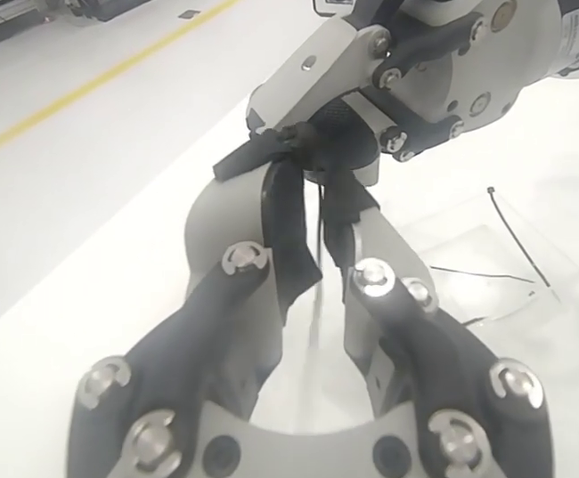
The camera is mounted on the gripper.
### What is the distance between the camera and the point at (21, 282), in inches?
49.5 inches

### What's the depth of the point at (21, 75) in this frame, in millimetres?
2166 millimetres

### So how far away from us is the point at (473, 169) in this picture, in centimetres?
39.3 centimetres

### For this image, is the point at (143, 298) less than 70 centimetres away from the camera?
yes

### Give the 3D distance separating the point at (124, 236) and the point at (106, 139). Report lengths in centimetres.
142.9 centimetres

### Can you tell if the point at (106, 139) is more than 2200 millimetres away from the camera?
no

